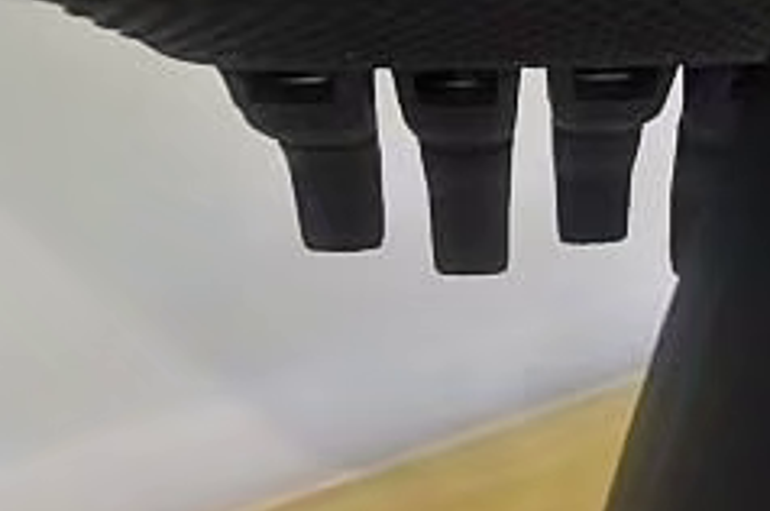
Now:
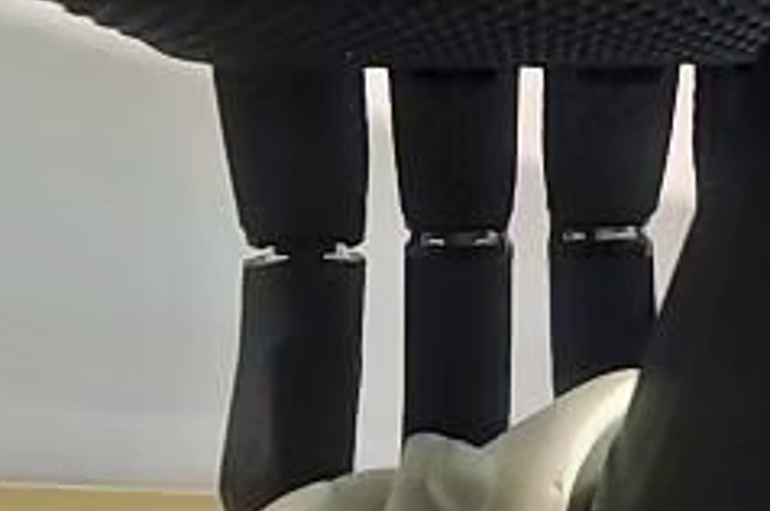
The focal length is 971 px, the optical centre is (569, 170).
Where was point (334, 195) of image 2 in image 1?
moved
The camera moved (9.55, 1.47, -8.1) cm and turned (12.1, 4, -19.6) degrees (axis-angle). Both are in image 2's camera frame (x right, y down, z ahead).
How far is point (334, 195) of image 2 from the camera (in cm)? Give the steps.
Same point in image 1: it moved, so can't triangulate
Depth ≈ 13.4 cm
